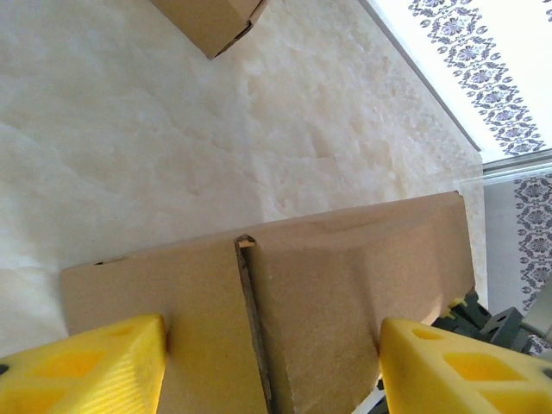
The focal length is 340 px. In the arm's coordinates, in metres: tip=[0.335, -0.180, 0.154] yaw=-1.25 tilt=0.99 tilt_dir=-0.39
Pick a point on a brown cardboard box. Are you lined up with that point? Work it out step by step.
Brown cardboard box: at (330, 273)
Going straight down, the gripper lands at: (273, 333)
Offset right in the image ~ 0.001 m
Offset up in the image ~ 0.015 m
Image right, in the arm's axes = (cos(yaw), sin(yaw)) = (cos(-1.25), sin(-1.25)) = (0.315, -0.949)
Image up, in the arm's axes = (-sin(yaw), cos(yaw)) = (0.949, 0.315)
Move = offset right * image right + offset up * image up = 0.001 * (0.315, -0.949) + 0.015 * (0.949, 0.315) = (0.015, 0.004) m
Goal = tip + move = (0.335, -0.180) + (0.015, 0.004) = (0.350, -0.176) m
Length of the move = sqrt(0.015**2 + 0.004**2) = 0.016 m
Lined up (within 0.02 m)? 0.016 < 0.02, so yes
